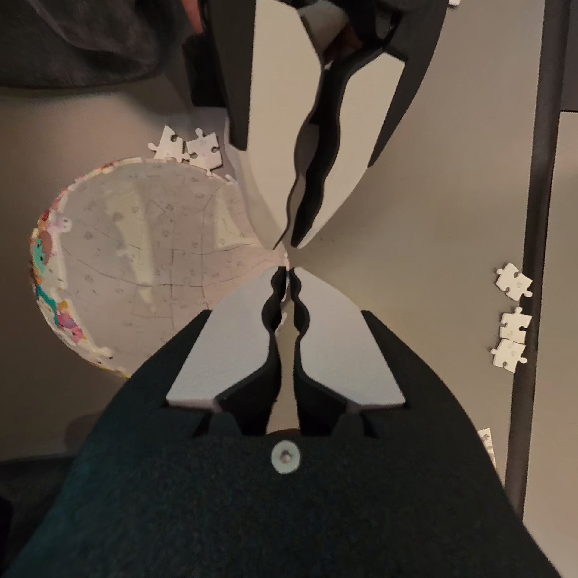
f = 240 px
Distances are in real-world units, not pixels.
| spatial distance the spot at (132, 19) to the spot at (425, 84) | 23.9cm |
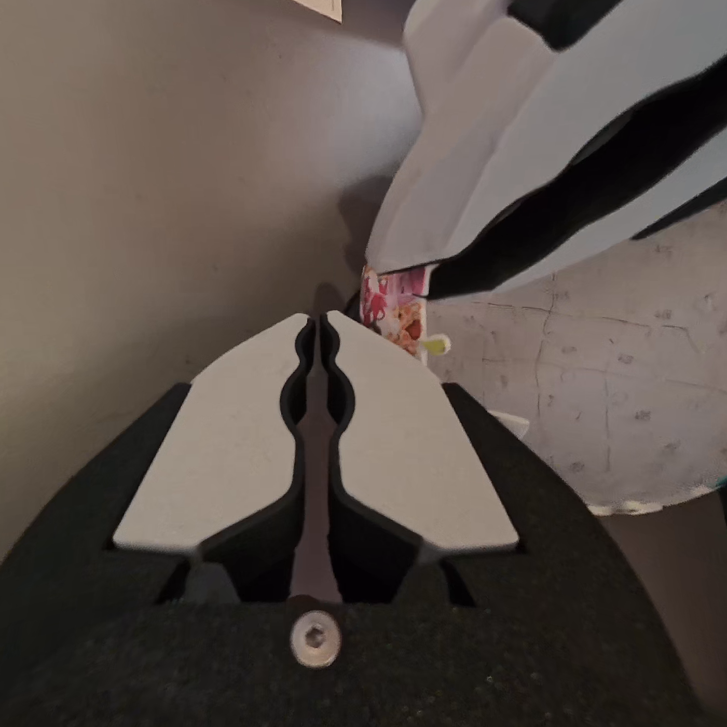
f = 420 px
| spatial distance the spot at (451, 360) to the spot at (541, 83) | 15.1cm |
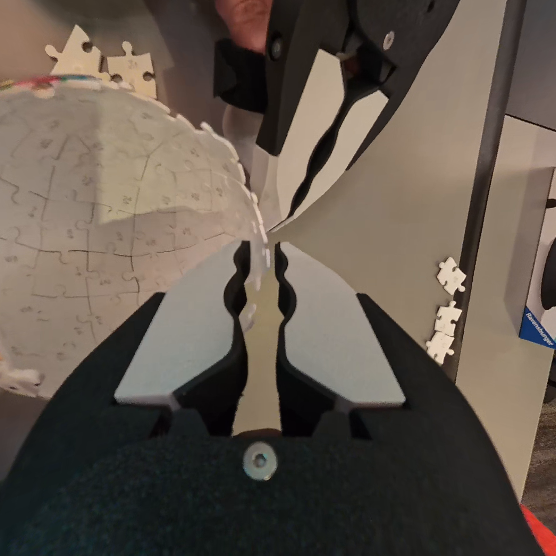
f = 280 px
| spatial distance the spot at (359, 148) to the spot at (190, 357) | 14.2cm |
